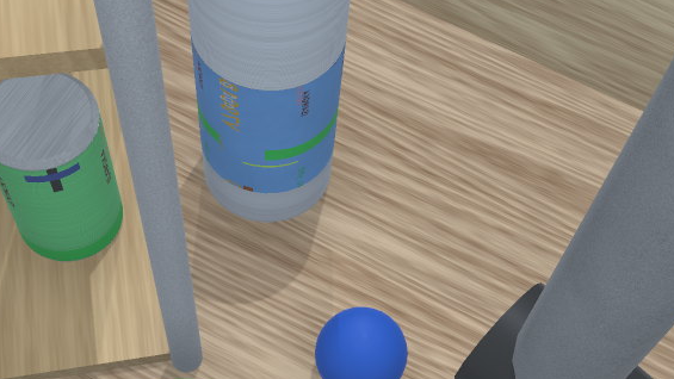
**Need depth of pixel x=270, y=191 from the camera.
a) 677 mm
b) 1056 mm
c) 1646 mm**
a)

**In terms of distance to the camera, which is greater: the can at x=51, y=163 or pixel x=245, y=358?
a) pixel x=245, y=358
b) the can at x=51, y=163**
a)

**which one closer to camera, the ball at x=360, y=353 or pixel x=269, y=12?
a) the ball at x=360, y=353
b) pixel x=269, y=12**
b)

